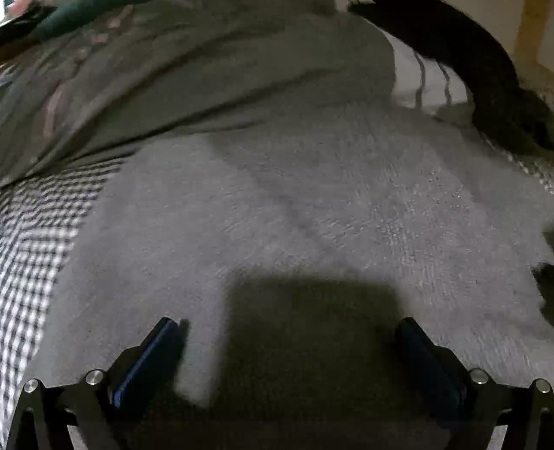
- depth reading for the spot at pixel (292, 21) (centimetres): 28.9
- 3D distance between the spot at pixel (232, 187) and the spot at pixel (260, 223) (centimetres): 3.8
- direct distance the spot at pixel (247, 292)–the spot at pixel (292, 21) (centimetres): 35.6
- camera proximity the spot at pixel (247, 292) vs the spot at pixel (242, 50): spot at pixel (247, 292)
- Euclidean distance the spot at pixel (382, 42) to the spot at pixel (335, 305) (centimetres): 35.6
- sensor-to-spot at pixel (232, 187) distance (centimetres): 18.0
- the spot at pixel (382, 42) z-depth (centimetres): 28.5
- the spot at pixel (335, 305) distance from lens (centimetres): 12.6
